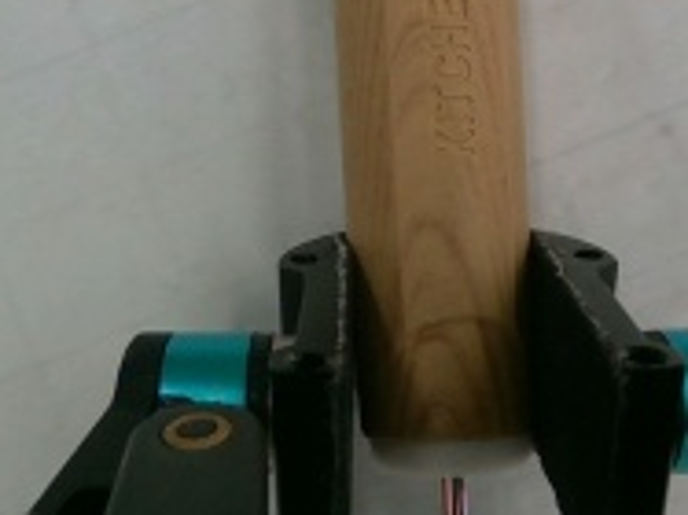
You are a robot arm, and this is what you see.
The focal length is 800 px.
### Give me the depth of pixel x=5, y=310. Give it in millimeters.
Approximately 110 mm.

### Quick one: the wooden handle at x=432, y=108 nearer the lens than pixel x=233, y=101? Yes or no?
Yes.

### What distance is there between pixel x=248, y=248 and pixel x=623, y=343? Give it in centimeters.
Approximately 5.8 cm.

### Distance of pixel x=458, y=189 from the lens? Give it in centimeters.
Approximately 8.3 cm.

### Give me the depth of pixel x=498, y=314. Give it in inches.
Approximately 3.3 in.

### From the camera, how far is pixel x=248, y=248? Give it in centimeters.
Approximately 11.0 cm.

